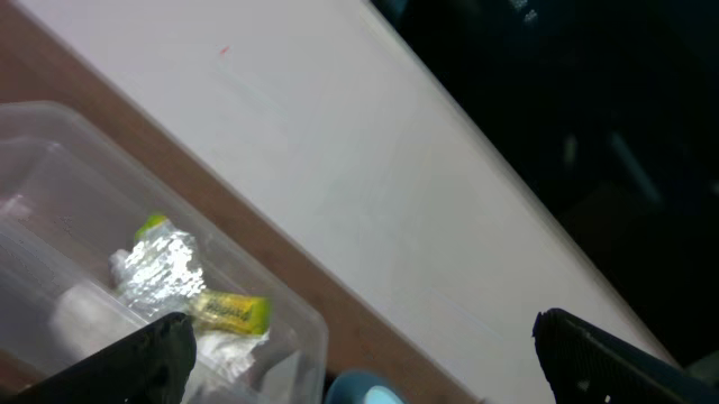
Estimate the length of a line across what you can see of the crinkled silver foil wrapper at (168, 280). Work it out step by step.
Actual size ≈ 6.9 cm
Endpoints: (133, 248), (190, 299)
Size in the image = sqrt((190 - 133)^2 + (299 - 248)^2) = 76 px
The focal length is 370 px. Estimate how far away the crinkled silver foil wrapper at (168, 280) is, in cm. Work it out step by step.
Distance from the camera = focal length * actual size / size in the image = 370 * 6.9 / 76 = 33.6 cm
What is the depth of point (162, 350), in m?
0.085
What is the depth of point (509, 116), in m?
0.637
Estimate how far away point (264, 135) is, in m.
0.589
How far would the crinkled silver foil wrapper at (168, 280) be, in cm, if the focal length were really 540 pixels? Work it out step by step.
Distance from the camera = focal length * actual size / size in the image = 540 * 6.9 / 76 = 49.0 cm
